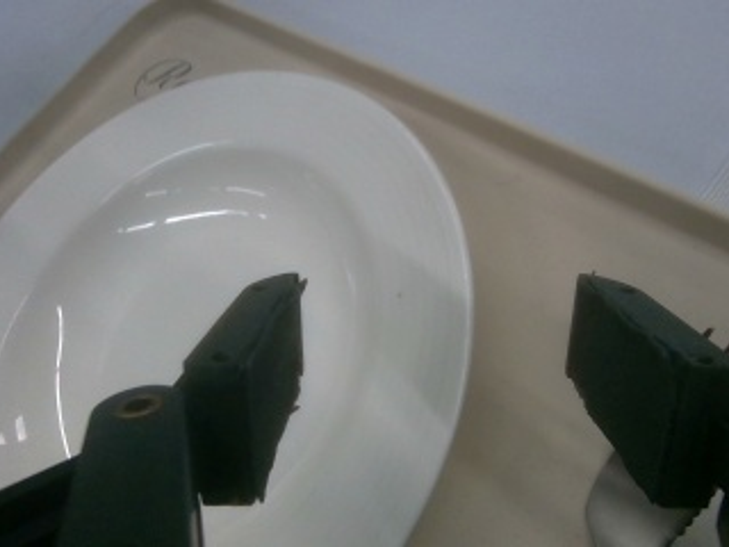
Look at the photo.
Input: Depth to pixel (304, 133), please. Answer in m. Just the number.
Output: 0.193
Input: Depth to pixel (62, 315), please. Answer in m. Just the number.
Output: 0.219
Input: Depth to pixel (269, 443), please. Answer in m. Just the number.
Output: 0.078
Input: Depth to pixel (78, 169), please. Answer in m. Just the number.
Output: 0.224
